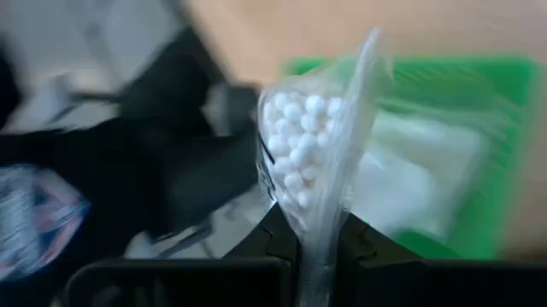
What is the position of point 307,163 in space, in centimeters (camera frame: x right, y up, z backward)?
(1.0, -0.2, -8.3)

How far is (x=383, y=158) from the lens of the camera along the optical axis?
0.191 m

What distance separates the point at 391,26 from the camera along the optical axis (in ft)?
0.576

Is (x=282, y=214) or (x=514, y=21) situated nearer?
(x=282, y=214)

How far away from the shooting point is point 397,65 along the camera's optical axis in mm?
175

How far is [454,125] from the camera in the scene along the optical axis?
169 mm

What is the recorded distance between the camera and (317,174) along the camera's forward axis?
83mm

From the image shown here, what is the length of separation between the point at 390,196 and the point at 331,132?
5.00 inches

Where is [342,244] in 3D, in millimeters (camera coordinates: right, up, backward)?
(16, -22, -67)

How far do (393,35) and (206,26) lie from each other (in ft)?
0.598

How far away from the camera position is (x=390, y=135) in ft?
0.616

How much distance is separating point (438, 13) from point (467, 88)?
0.154 ft

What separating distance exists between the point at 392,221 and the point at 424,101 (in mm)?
82

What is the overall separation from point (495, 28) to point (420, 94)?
4.7cm

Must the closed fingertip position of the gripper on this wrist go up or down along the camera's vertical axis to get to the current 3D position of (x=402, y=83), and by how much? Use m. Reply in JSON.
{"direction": "up", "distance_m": 0.065}

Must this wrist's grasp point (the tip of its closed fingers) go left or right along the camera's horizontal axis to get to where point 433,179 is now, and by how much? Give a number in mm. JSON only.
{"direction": "right", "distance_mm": 93}

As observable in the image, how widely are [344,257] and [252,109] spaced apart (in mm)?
214

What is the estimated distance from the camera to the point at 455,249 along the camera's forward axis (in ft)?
0.579

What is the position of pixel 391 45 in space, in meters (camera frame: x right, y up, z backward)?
(0.076, 0.072, -0.179)

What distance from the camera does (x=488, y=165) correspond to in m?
0.161

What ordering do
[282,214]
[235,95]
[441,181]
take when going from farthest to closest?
[235,95], [441,181], [282,214]

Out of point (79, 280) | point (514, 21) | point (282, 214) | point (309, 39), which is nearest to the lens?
point (79, 280)

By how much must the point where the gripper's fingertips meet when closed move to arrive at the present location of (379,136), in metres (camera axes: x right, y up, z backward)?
(0.062, 0.031, -0.083)

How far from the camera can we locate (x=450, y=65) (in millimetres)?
158

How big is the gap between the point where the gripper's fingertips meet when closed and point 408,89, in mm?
118
